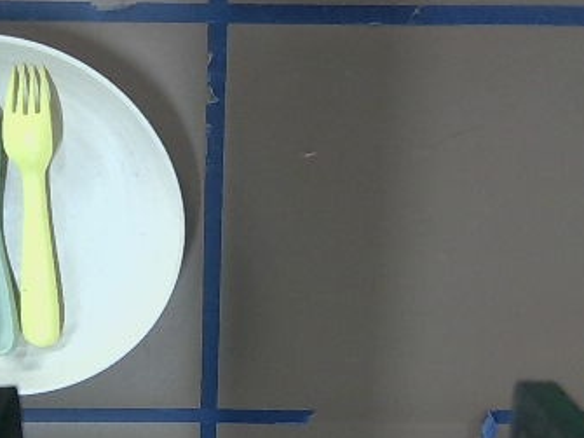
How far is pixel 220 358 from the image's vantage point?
0.474 meters

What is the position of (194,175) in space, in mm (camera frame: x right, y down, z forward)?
(-52, -23, 434)

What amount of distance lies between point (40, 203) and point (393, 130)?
0.189m

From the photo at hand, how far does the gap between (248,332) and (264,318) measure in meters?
0.013

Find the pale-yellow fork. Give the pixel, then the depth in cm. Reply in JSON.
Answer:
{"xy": [37, 224], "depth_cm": 42.0}

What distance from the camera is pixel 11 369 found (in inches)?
17.55

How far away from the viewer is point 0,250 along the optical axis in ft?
1.391

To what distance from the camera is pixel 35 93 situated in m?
0.396

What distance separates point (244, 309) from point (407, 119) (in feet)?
0.454

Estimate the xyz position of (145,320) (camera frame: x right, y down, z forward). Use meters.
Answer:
(-0.079, 0.055, 0.436)

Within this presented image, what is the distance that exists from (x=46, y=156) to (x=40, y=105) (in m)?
0.026

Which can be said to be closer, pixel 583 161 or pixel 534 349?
pixel 583 161

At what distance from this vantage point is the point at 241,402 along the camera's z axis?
1.594 ft

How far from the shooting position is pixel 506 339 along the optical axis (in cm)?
48.8

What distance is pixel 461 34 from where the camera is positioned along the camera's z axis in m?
0.421

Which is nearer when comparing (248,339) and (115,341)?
(115,341)

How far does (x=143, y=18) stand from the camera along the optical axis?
402 millimetres
